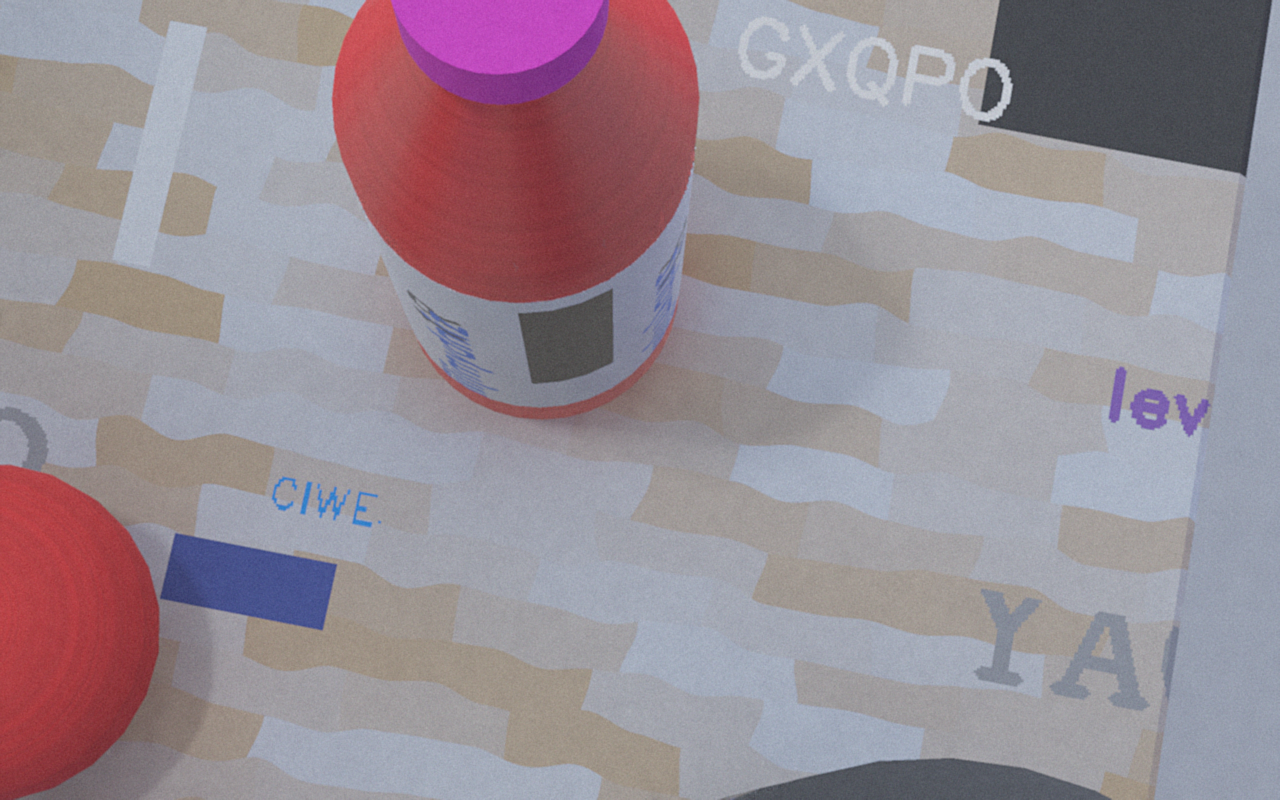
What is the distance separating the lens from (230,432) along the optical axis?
47.8cm

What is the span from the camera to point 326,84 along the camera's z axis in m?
0.492

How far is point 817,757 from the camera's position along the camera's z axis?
1.531 ft

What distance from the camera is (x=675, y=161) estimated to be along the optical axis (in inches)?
13.96

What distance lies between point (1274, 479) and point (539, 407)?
793 millimetres

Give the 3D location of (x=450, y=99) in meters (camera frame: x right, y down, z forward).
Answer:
(-0.027, -0.043, 0.324)

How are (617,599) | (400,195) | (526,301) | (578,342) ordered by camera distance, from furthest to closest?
(617,599) > (578,342) > (526,301) > (400,195)

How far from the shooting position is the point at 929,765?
235 millimetres

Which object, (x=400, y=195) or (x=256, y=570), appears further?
(x=256, y=570)

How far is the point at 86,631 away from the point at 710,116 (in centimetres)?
17.4

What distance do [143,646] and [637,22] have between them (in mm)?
168

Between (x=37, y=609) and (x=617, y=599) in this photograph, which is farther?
(x=617, y=599)

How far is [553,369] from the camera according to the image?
1.402 ft

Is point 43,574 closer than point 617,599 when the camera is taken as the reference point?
Yes

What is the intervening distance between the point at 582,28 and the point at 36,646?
6.99 inches

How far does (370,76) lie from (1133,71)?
21.5cm

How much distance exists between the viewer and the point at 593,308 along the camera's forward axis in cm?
38.7

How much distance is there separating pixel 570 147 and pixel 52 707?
15.9cm

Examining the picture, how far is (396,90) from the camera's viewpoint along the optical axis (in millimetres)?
333

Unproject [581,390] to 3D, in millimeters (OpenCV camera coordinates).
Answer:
(-12, -2, 454)

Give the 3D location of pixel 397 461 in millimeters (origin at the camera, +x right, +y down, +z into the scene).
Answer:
(-51, 13, 477)

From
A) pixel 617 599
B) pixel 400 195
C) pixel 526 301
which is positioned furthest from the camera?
pixel 617 599

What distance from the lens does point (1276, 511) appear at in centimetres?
117.2
